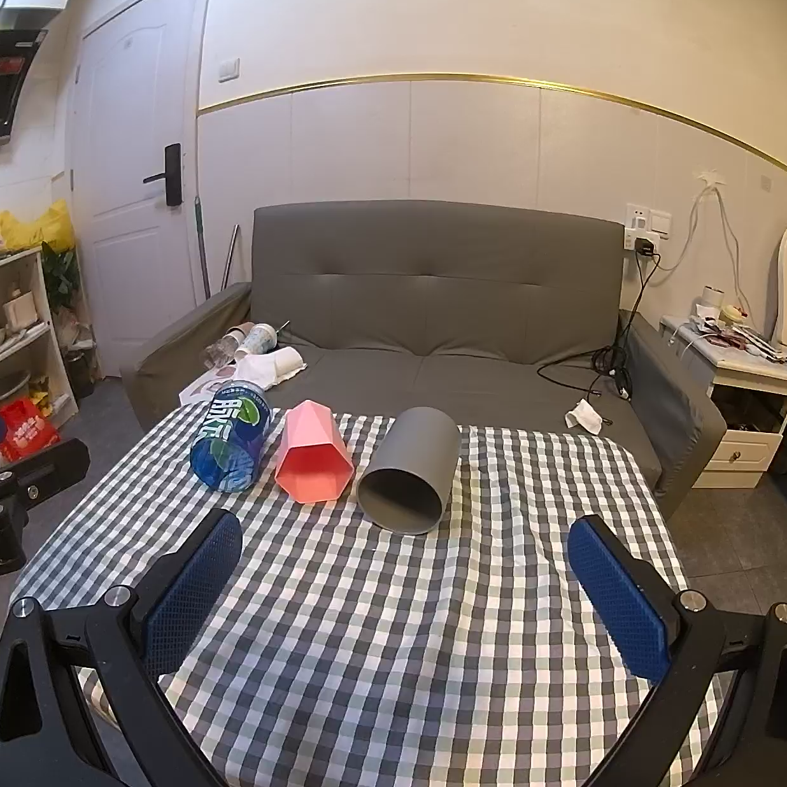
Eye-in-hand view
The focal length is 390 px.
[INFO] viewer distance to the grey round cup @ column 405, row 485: 13.9in
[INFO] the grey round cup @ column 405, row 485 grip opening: 2.6in
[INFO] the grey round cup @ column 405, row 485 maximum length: 4.5in
